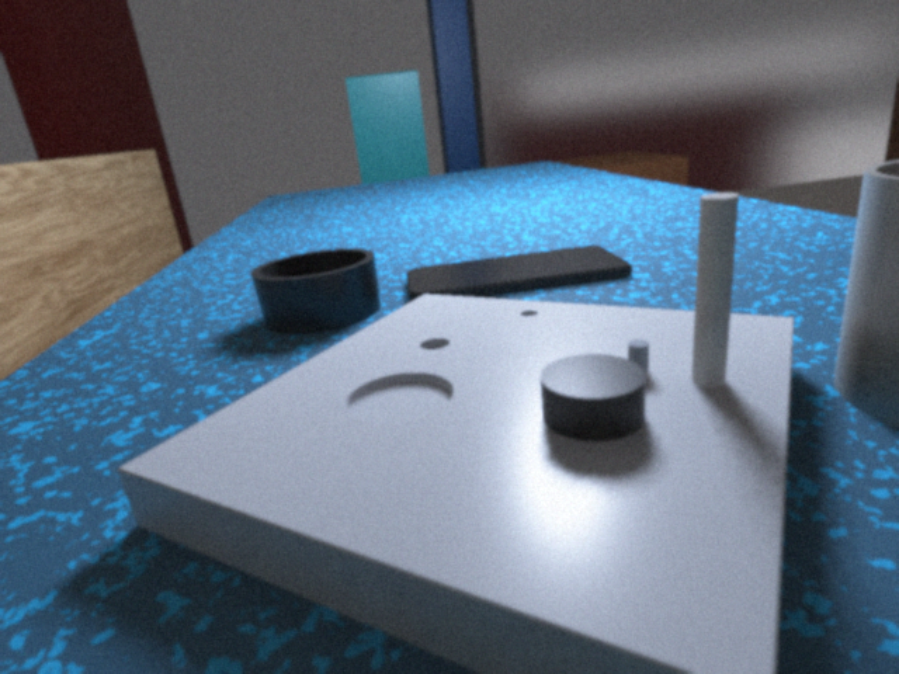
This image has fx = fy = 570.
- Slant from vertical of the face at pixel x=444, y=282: 89°
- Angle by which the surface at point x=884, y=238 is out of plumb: 0°
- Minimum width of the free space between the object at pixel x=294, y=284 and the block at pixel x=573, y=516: 49 millimetres
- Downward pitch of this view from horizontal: 21°
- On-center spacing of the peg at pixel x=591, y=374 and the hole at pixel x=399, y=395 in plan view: 65 millimetres
